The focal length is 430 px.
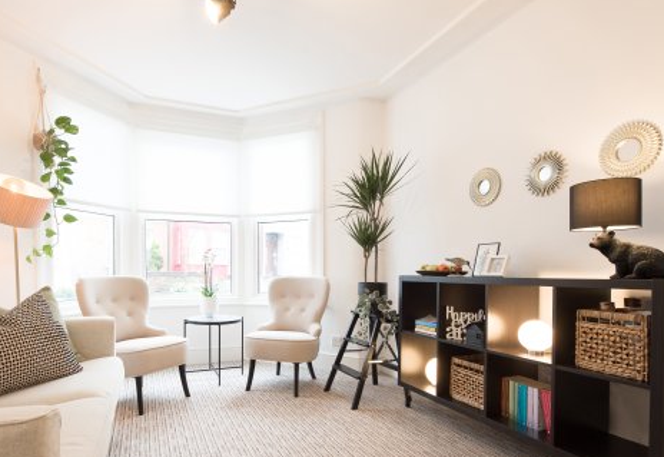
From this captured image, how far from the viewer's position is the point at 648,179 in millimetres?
2173

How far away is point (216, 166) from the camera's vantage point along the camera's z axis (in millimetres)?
4711

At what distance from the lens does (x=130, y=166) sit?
4.24m

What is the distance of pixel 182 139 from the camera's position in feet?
14.9

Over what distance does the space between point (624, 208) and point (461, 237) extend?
1.43 meters

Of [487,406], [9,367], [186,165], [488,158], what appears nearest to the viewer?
[9,367]

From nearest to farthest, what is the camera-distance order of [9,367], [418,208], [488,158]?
[9,367]
[488,158]
[418,208]

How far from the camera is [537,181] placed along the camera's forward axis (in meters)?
2.74

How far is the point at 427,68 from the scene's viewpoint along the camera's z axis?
3715 millimetres

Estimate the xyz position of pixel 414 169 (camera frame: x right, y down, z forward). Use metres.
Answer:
(0.71, -0.51, 3.88)

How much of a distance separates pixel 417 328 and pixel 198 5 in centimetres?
259

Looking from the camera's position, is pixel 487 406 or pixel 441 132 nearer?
pixel 487 406

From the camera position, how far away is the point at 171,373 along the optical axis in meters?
3.93

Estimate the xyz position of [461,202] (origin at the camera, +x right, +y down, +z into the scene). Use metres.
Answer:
(0.97, -0.19, 3.35)

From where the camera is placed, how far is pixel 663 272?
1776 mm

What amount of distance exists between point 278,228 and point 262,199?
362 millimetres

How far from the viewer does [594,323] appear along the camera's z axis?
78.6 inches

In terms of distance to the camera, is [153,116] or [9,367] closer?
[9,367]

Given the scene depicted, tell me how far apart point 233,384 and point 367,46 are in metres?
2.95

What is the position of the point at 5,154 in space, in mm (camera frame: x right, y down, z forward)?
(-2407, -545, 3000)

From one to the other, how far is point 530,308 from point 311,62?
2.48 metres

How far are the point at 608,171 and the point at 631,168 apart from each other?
0.11m

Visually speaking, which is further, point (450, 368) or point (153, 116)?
point (153, 116)
